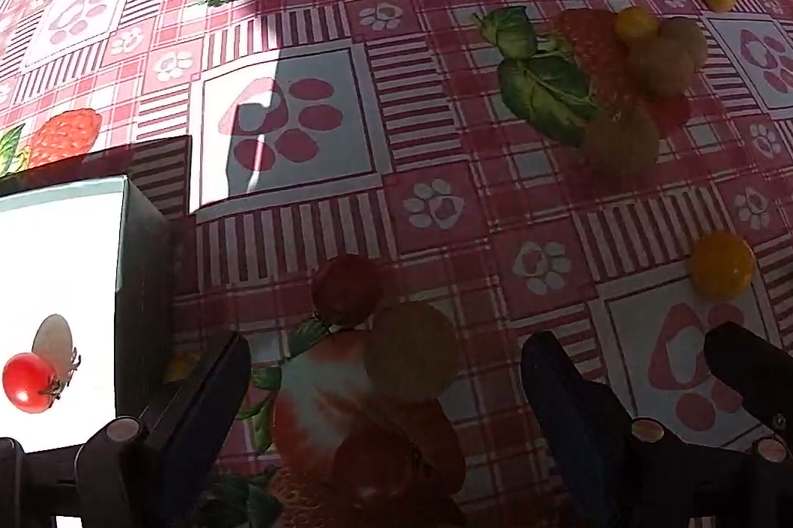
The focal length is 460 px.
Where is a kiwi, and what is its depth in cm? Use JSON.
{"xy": [413, 351], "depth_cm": 11.1}
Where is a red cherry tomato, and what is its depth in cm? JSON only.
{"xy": [29, 382], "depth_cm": 11.0}
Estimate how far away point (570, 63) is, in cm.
17.1
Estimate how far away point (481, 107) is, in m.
0.164
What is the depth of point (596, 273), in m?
0.135
